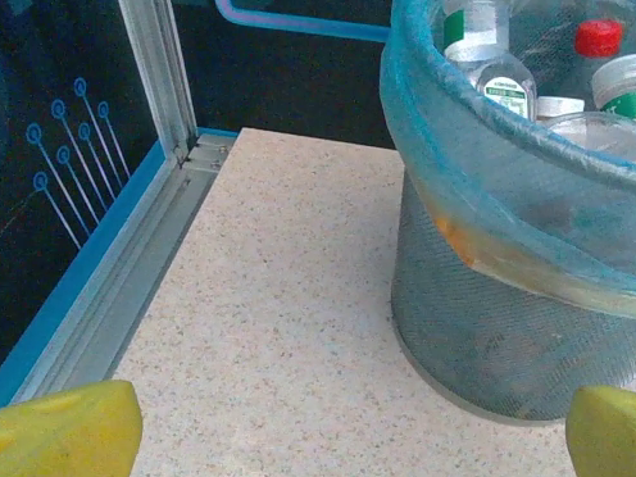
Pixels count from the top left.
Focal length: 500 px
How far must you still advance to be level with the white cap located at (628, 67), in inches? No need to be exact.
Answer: 11in.
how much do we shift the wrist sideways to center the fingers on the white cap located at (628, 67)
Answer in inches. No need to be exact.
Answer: Right by 7in.
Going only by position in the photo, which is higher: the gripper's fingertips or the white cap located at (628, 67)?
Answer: The white cap located at (628, 67).
